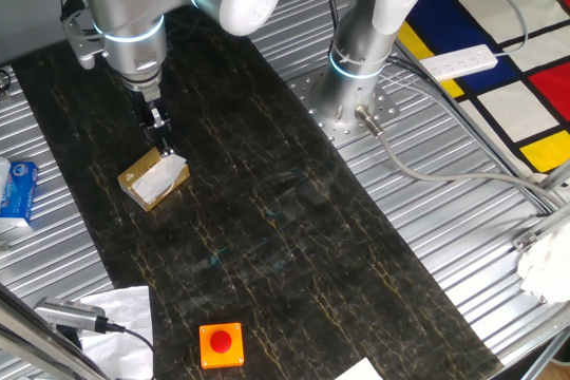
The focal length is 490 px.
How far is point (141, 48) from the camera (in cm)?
70.2
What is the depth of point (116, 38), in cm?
69.2
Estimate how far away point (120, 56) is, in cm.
70.9
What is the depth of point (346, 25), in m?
1.002
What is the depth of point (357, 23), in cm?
97.1
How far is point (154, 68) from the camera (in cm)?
74.7
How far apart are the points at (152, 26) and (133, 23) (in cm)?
3.4
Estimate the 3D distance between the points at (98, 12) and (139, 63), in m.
0.101
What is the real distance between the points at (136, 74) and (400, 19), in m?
0.542
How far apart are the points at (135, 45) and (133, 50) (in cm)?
0.8
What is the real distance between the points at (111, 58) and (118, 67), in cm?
1.6
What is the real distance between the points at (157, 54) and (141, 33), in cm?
5.9
